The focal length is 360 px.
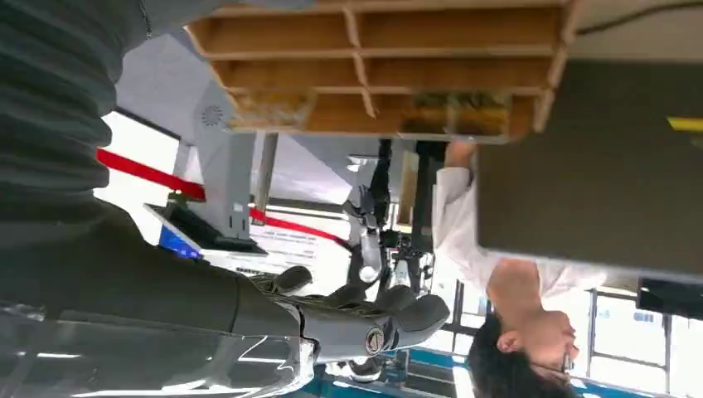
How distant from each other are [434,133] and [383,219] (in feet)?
6.27

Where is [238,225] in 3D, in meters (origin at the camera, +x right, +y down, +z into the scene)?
(-0.456, 0.095, 1.446)

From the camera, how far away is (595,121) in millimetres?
267

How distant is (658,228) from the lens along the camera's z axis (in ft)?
0.69

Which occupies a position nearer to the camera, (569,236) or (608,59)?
(569,236)

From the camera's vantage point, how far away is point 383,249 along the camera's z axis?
2045 millimetres

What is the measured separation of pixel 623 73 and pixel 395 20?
24.2 cm

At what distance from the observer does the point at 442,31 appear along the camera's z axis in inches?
7.36

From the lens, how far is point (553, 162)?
23.9cm

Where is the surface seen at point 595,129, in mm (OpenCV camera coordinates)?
(180, -53, 261)

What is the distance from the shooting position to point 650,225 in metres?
0.21

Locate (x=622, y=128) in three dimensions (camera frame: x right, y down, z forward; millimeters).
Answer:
(200, -54, 262)

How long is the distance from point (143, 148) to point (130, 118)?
26.6 cm

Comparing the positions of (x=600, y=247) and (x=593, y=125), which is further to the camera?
(x=593, y=125)

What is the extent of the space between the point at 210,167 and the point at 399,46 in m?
1.34

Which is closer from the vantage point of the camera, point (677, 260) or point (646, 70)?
point (677, 260)

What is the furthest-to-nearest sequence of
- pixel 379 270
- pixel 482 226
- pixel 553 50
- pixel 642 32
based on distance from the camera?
1. pixel 379 270
2. pixel 642 32
3. pixel 482 226
4. pixel 553 50

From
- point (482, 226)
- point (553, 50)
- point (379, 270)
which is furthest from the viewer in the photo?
point (379, 270)

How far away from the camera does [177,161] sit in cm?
350.2

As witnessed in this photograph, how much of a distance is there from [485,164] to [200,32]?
20.4cm

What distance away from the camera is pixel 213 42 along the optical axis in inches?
8.81

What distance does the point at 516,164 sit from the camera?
0.24m

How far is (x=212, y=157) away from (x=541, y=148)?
1.35 metres
